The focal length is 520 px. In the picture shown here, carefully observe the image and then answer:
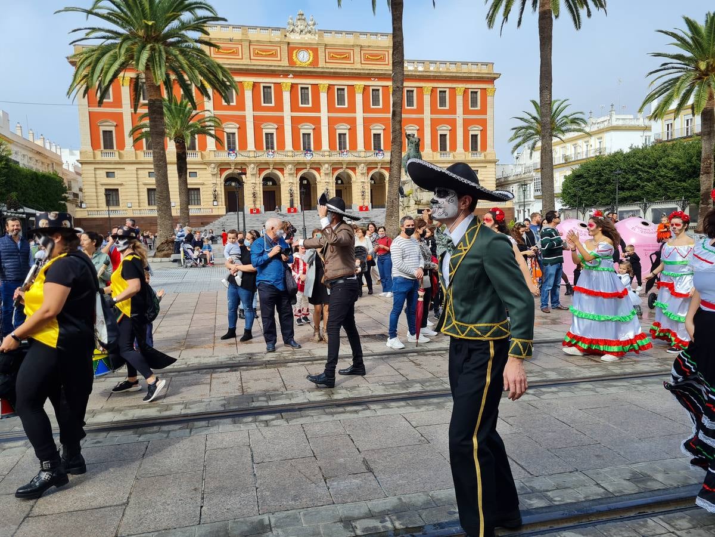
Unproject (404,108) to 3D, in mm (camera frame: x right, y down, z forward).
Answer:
(5179, -17713, 57156)

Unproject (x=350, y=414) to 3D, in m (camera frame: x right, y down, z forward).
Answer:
(-0.07, 1.42, 5.00)

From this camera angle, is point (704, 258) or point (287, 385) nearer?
point (704, 258)

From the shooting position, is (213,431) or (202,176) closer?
(213,431)

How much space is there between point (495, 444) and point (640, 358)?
512 cm

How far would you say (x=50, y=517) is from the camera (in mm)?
3336

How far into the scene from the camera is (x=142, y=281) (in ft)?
18.2

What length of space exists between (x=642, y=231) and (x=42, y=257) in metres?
13.1

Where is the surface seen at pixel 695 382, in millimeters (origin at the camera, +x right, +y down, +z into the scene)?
(2246, 759, 3436)

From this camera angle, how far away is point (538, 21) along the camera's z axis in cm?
1891

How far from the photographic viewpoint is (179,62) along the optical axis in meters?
21.8

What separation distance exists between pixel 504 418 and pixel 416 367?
1972 millimetres

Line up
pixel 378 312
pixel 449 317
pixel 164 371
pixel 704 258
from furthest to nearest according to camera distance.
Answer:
pixel 378 312 > pixel 164 371 > pixel 704 258 > pixel 449 317

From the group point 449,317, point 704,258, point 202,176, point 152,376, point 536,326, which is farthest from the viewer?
point 202,176

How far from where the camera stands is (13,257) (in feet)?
25.9

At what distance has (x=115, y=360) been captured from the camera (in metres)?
5.66

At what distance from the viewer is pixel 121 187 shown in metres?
50.4

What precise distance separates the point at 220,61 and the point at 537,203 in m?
44.4

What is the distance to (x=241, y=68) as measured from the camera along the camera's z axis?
5269 centimetres

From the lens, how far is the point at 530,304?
2639 mm

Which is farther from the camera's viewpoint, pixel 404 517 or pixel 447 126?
pixel 447 126

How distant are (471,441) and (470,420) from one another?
108 millimetres

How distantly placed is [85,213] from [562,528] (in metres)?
54.3
